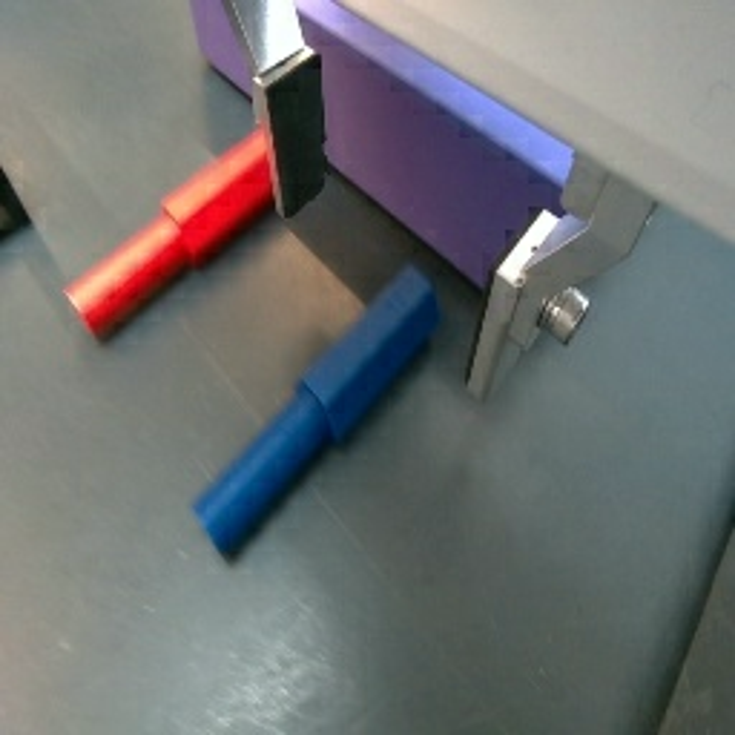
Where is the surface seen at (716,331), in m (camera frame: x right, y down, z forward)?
(0.148, -0.011, 0.184)

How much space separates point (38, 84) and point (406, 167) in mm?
228

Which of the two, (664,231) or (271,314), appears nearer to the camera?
(271,314)

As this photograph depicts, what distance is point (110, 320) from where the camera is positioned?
17.3 cm

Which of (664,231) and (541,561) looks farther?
(664,231)

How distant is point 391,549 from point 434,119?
0.115 meters

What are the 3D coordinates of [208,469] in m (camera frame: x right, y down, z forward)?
(-0.052, 0.027, 0.155)

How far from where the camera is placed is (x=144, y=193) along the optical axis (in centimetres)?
21.8

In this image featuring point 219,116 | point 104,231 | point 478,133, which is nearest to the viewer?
point 478,133

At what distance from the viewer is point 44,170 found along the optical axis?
225mm

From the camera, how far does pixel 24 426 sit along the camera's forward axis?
0.161 metres

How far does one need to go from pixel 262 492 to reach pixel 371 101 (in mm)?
124

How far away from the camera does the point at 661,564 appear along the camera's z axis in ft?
0.467

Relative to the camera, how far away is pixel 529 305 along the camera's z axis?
11.0 centimetres

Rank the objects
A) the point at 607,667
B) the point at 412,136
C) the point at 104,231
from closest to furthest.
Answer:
the point at 607,667, the point at 412,136, the point at 104,231

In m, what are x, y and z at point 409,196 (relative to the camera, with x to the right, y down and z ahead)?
(0.021, -0.055, 0.191)

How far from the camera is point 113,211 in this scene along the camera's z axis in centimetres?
21.2

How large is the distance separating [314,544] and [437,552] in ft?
0.130

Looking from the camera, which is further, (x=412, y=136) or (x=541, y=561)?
(x=412, y=136)

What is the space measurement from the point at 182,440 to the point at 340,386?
2.37 inches

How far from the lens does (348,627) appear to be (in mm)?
133

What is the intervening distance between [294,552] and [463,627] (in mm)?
55

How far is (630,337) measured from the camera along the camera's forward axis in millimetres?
182
